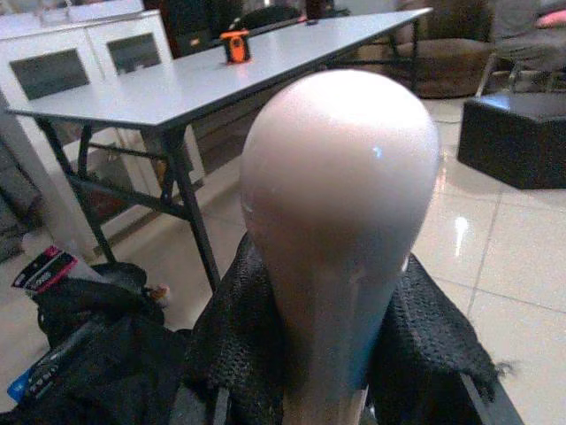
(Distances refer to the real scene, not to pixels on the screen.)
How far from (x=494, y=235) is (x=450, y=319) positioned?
1245 mm

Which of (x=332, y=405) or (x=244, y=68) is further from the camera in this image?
(x=244, y=68)

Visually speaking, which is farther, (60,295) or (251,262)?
(60,295)

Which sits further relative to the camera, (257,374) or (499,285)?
(499,285)

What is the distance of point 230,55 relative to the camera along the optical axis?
1.053 metres

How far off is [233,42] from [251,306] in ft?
3.582

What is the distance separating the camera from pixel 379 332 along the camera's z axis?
6.5 centimetres

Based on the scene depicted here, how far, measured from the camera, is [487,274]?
101.3 cm

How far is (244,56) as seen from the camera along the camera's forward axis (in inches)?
41.77

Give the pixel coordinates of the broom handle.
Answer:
(340, 230)

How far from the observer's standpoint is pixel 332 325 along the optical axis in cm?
5.8

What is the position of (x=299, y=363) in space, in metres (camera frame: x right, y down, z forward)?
(0.002, 0.028, 0.067)

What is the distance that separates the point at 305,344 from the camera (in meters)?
0.063

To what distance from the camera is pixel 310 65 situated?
929 mm

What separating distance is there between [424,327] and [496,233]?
4.149ft

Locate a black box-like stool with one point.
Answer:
(512, 138)

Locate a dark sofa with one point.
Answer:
(441,53)

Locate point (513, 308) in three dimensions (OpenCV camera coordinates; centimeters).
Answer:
(58.0, 24.3, 91.4)

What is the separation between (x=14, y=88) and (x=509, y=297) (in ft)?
5.136

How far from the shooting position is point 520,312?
0.904m
